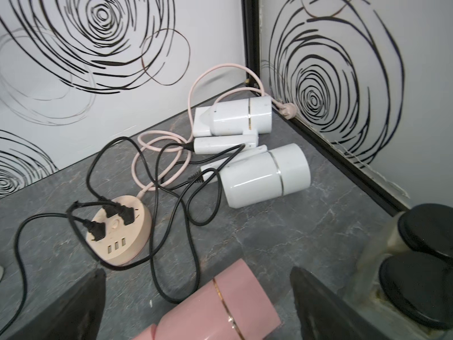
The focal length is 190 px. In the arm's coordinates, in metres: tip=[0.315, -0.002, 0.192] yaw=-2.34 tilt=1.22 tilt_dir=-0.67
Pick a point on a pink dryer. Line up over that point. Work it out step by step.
Pink dryer: pixel (220, 306)
Where the gripper would land: (230, 314)
Error right in the picture ≈ -0.010 m
Error up in the picture ≈ 0.006 m
Picture right, in the arm's axes = (cos(yaw), sin(yaw)) = (cos(-2.34), sin(-2.34)) = (-0.696, -0.718)
Picture up, in the arm's axes = (-sin(yaw), cos(yaw)) = (0.718, -0.696)
Move = error right × picture right + error up × picture up = -0.010 × (-0.696, -0.718) + 0.006 × (0.718, -0.696) = (0.011, 0.003) m
Target = tip + move = (0.315, -0.002) + (0.011, 0.003) = (0.326, 0.001) m
Length of the move = √(0.011² + 0.003²) = 0.011 m
Lined up before moving (within 0.02 m)? 0.011 < 0.02, so yes
